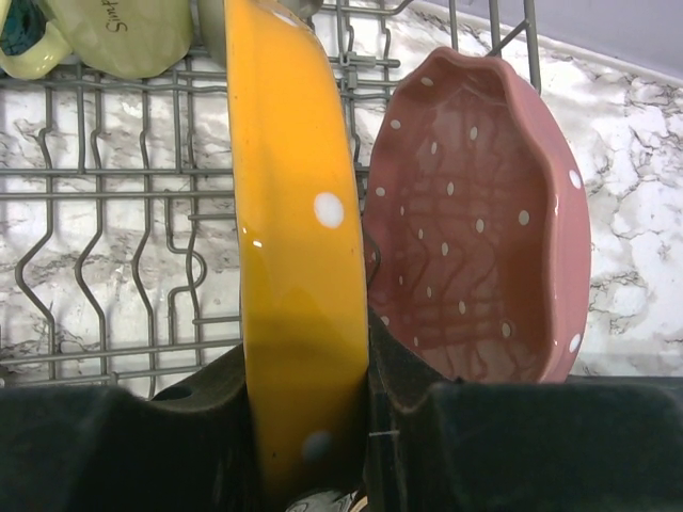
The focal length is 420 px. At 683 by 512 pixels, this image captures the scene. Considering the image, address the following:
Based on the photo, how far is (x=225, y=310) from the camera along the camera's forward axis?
0.286m

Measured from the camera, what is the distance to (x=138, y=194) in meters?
0.272

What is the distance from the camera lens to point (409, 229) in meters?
0.265

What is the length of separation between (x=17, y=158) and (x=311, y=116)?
0.278m

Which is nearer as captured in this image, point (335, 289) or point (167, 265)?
point (335, 289)

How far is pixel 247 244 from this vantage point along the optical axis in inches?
2.77

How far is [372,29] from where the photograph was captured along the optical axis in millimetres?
324

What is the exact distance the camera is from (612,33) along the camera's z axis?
13.92 inches

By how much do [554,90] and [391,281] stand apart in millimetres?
233

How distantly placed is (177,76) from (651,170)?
41.1cm

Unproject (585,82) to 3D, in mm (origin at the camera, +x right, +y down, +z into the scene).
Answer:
(215, -158, 370)

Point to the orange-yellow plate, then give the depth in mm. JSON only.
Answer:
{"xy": [300, 268], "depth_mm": 73}

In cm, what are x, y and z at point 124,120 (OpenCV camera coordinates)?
(-14.9, -9.4, 28.0)

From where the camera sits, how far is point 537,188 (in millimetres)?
135

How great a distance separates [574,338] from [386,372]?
78 mm

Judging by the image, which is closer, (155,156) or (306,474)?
(306,474)

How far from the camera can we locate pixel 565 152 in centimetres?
13.5

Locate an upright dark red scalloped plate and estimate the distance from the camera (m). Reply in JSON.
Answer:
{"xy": [480, 245], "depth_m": 0.185}
